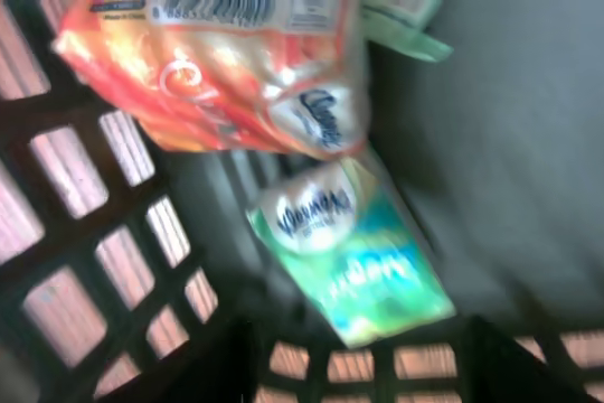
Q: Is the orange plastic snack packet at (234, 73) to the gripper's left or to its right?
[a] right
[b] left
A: [b] left
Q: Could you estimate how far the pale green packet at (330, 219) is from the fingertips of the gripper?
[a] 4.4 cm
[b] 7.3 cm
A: [a] 4.4 cm
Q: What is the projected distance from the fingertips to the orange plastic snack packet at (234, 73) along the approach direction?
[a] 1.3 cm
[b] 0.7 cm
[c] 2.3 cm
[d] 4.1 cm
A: [c] 2.3 cm
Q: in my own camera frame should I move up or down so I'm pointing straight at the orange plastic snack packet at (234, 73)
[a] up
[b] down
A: [a] up
